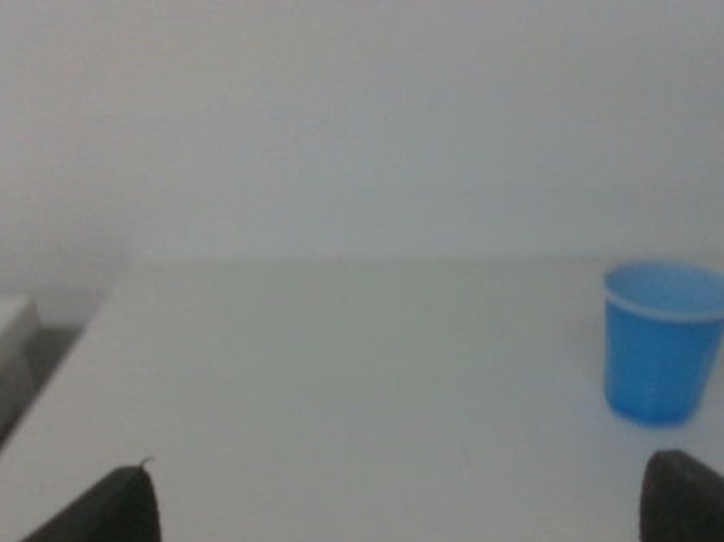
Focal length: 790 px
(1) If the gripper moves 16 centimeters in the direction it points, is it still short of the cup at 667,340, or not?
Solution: yes
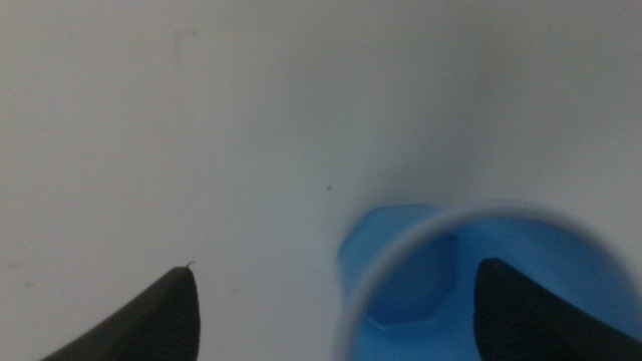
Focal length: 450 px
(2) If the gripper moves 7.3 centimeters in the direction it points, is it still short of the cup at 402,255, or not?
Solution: no
